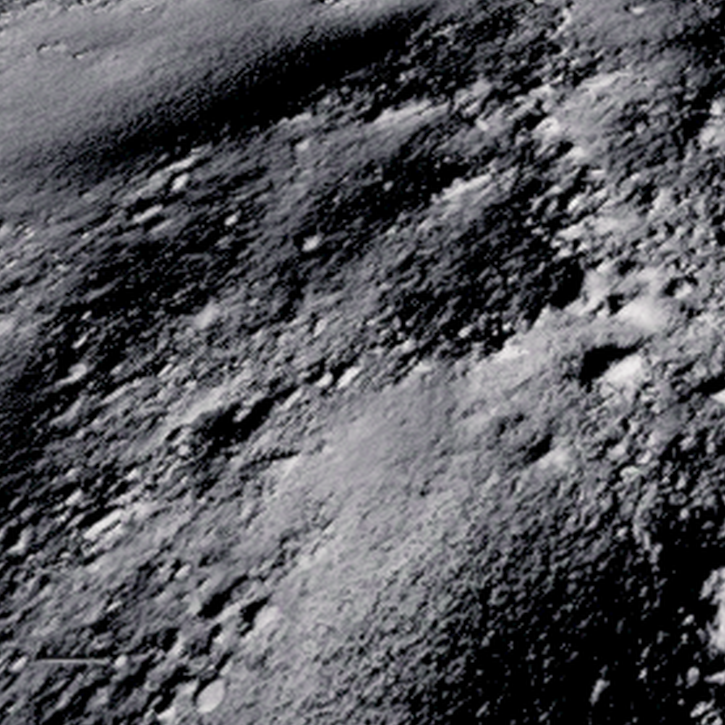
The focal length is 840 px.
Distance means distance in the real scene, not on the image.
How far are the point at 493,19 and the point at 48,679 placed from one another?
2.09 metres

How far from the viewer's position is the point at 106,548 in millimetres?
1540

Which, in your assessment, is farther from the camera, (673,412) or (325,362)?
(325,362)

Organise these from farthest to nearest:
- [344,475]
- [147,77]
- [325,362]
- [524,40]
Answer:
1. [147,77]
2. [524,40]
3. [325,362]
4. [344,475]

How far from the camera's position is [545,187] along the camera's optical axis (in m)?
1.90

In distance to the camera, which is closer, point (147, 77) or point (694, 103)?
point (694, 103)

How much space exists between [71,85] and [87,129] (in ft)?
1.17

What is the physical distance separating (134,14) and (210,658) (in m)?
2.58

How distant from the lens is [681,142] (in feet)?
6.20

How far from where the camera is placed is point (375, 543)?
4.63 feet

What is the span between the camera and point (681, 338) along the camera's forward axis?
1.51 metres

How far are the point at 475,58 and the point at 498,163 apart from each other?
56 centimetres

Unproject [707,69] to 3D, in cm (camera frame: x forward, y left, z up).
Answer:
(207, -93, 79)

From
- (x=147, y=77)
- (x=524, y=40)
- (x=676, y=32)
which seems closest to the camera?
(x=676, y=32)

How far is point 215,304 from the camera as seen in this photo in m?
1.89

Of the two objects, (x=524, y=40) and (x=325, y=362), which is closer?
(x=325, y=362)

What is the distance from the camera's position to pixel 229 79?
261 centimetres

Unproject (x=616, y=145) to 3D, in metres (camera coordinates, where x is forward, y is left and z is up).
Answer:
(1.94, -0.63, 0.53)

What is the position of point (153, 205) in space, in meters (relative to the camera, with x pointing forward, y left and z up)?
(2.21, 0.53, 0.42)

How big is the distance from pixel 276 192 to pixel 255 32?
39.0 inches

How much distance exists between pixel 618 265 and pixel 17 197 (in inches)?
64.7

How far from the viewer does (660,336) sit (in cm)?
153

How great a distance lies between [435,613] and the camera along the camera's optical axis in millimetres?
1310
